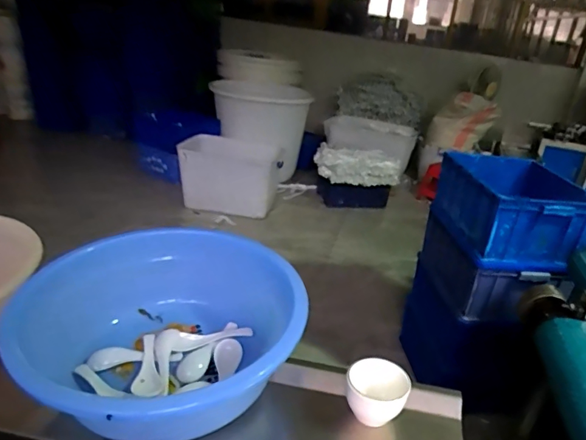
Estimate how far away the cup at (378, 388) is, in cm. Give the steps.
Edges: (377, 357), (377, 427)
True size ≈ 8.8 cm
Apparent size = 427 − 357 = 70 px
Focal length ≈ 460 px
Distance from the camera = focal length × true size / apparent size = 460 × 8.8 / 70 = 57.8 cm
